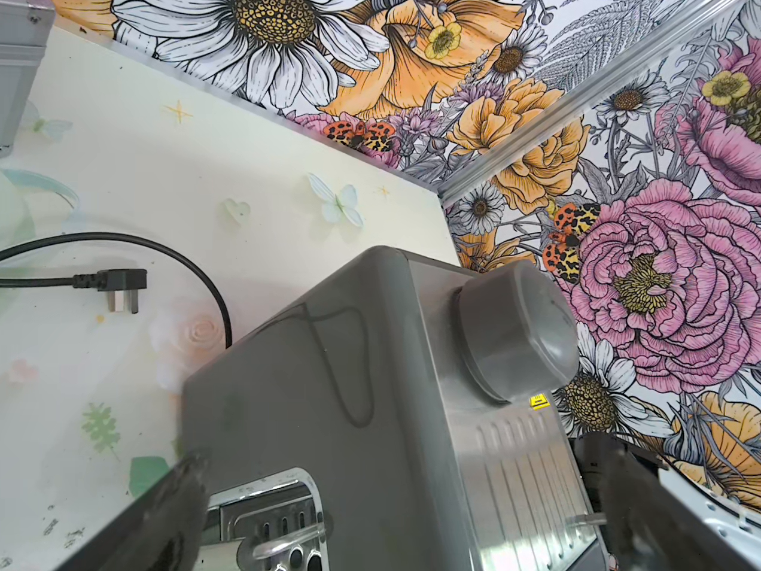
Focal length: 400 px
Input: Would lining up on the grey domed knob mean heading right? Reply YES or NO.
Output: YES
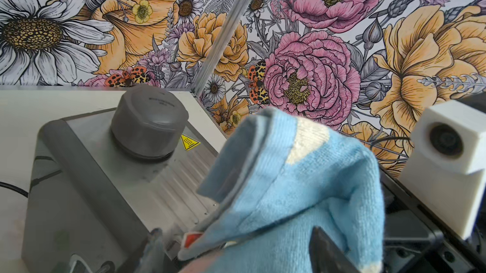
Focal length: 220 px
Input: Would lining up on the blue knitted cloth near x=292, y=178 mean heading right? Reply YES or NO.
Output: YES
